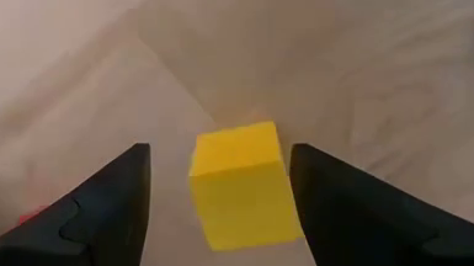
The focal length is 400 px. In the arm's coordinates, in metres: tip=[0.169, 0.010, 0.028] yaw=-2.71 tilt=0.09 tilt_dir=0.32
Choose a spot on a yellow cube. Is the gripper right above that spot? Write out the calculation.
Yellow cube: at (241, 191)
Going straight down, the gripper lands at: (218, 112)
Error right in the picture ≈ 0.008 m
Error up in the picture ≈ -0.012 m
Picture right, in the arm's axes = (cos(yaw), sin(yaw)) = (cos(-2.71), sin(-2.71)) = (-0.908, -0.418)
Picture up, in the arm's axes = (-sin(yaw), cos(yaw)) = (0.418, -0.908)
Move = error right × picture right + error up × picture up = 0.008 × (-0.908, -0.418) + (-0.012) × (0.418, -0.908) = (-0.012, 0.008) m
Target = tip + move = (0.169, 0.010) + (-0.012, 0.008) = (0.157, 0.018) m
Length of the move = √((-0.012)² + 0.008²) = 0.014 m
Lined up (within 0.02 m)? 0.014 < 0.02, so yes
